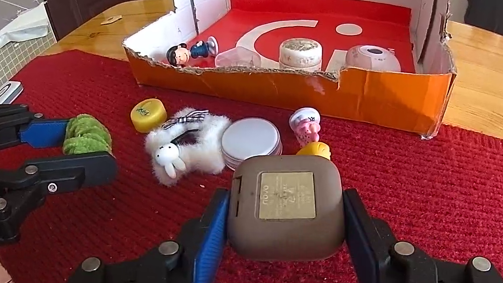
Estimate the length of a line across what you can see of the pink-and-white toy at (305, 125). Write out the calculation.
Real size ≈ 1.8 cm
Endpoints: (293, 131), (319, 120)
Size in pixels = √((319 - 293)² + (131 - 120)²) = 28 px
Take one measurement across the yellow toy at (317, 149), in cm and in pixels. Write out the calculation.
Real size ≈ 1.6 cm
Endpoints: (303, 147), (330, 151)
Size in pixels = √((330 - 303)² + (151 - 147)²) = 27 px
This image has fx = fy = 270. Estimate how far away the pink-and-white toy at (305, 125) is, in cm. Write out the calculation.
Distance = focal length × real size / size in pixels = 270 × 1.8 / 28 = 17.4 cm
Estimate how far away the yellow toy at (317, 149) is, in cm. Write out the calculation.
Distance = focal length × real size / size in pixels = 270 × 1.6 / 27 = 16.0 cm
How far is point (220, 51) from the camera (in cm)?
28.0
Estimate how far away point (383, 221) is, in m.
0.091
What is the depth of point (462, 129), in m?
0.183
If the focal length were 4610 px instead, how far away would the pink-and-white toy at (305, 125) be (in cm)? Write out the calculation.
Distance = focal length × real size / size in pixels = 4610 × 1.8 / 28 = 296.4 cm
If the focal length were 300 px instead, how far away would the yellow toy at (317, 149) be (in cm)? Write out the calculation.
Distance = focal length × real size / size in pixels = 300 × 1.6 / 27 = 17.8 cm
